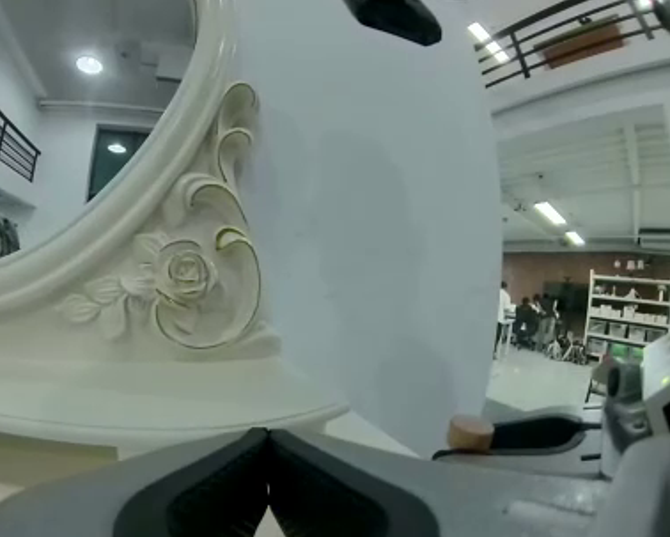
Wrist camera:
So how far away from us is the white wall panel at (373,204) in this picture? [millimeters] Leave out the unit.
446
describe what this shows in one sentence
A black-fingered gripper points at a cream vanity with an ornate mirror, with a brush-like item on the right and a large room with people and shelves behind.
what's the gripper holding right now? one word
Nothing
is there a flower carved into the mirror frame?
Yes, a rose
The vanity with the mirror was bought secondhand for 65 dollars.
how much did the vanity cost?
65 dollars
